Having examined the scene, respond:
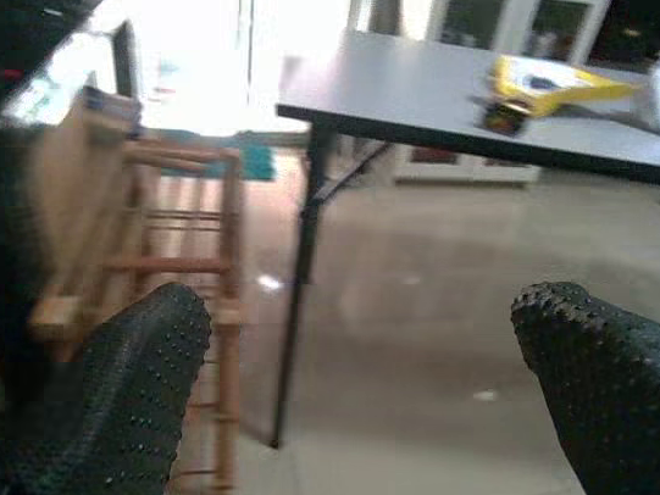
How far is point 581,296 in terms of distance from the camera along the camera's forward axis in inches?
3.50

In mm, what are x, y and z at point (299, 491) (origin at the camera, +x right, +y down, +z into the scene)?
(-56, 455, 899)

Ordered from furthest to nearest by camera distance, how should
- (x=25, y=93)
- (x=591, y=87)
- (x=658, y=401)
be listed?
(x=591, y=87), (x=25, y=93), (x=658, y=401)

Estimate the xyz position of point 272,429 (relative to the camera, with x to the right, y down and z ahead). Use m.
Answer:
(-0.109, 0.351, 0.933)

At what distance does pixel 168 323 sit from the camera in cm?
8.3

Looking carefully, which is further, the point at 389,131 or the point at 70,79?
the point at 70,79

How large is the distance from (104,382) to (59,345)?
1.912ft

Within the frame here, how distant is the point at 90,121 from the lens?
1.044 meters

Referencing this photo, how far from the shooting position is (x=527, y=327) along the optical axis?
0.096 m

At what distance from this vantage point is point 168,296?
9.0cm

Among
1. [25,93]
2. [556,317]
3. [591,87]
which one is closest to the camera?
[556,317]

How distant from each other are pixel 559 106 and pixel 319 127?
1.249ft

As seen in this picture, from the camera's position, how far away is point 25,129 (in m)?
0.520

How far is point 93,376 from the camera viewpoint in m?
0.066

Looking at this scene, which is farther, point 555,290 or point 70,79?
point 70,79

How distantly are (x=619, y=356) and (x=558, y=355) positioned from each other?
14 millimetres

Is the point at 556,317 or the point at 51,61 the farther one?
the point at 51,61

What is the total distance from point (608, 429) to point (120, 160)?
990 millimetres

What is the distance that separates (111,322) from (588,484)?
0.262 feet

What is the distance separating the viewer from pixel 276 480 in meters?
0.908

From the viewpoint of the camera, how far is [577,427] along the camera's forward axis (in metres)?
0.079

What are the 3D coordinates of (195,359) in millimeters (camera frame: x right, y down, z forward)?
(-25, 21, 92)

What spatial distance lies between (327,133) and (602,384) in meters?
0.561
